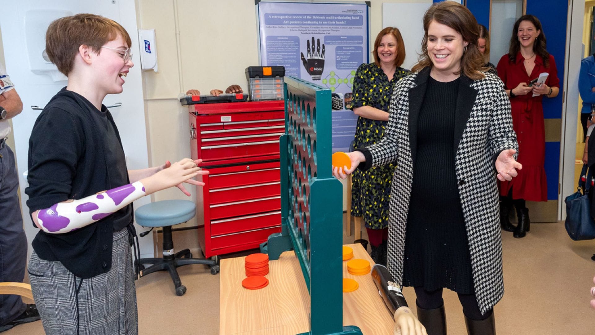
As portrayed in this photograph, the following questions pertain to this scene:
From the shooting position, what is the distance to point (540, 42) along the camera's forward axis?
3.81 metres

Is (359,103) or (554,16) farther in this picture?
(554,16)

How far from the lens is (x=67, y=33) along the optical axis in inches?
51.8

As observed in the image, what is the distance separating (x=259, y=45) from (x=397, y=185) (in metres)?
2.56

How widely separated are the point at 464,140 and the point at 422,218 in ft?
1.12

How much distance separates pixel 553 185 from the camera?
417cm

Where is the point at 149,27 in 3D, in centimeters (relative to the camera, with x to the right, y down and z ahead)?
(-122, -115, 374)

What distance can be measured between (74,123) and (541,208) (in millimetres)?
4146

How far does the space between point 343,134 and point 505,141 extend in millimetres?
2758

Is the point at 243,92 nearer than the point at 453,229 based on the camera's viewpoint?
No

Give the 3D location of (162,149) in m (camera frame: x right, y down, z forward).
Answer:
(-1.16, -0.15, 3.93)

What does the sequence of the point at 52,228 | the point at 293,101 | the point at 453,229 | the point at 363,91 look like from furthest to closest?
the point at 363,91, the point at 453,229, the point at 293,101, the point at 52,228

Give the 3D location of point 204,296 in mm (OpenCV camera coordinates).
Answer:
(-606, 842, 2992)

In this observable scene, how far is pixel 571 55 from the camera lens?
402 centimetres

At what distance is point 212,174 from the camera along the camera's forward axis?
10.9ft

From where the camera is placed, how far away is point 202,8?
385 cm

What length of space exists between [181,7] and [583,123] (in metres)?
3.54

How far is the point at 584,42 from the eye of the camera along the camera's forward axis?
752cm

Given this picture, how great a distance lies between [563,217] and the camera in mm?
4285

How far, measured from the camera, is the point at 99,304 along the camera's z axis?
136 centimetres

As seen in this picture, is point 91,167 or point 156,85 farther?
point 156,85

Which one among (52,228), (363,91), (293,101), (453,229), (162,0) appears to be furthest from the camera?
(162,0)

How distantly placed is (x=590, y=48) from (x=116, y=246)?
8.34 m
